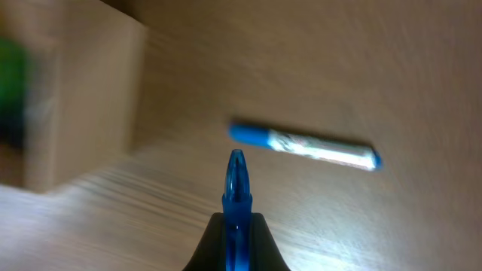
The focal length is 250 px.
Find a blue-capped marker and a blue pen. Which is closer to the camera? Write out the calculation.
Blue-capped marker: at (358, 156), depth: about 22.1 cm
Blue pen: at (239, 219), depth: about 8.4 cm
Compare the depths: 8.4 < 22.1
Closer to the camera: blue pen
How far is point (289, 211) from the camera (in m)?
0.252
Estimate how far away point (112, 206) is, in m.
0.272
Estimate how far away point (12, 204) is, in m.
0.285
